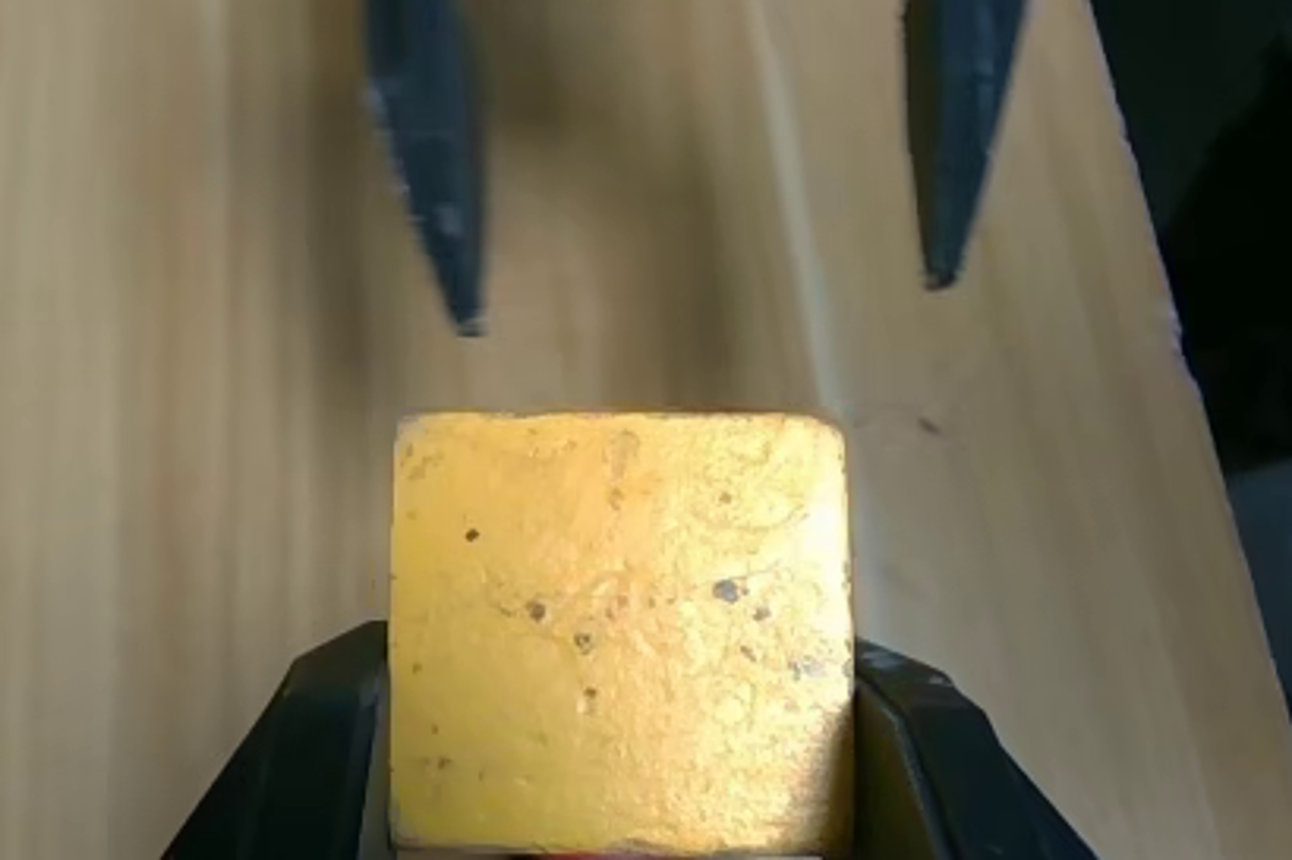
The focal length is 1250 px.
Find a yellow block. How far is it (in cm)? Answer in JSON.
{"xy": [622, 631], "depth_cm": 10.8}
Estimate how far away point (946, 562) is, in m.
0.284
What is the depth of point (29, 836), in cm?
26.3
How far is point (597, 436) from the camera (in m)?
0.111
